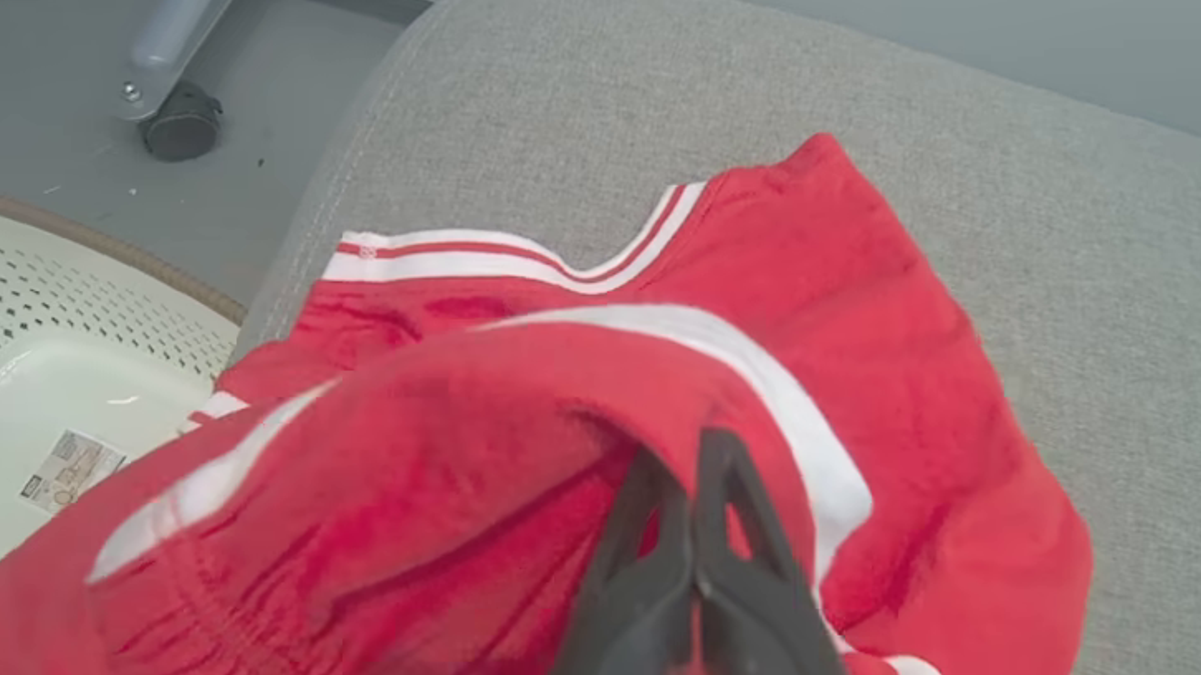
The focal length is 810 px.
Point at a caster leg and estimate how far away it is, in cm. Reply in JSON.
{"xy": [184, 118], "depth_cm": 65.1}
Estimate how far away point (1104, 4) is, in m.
0.568
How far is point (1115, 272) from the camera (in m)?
0.316
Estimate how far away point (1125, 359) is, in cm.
29.7
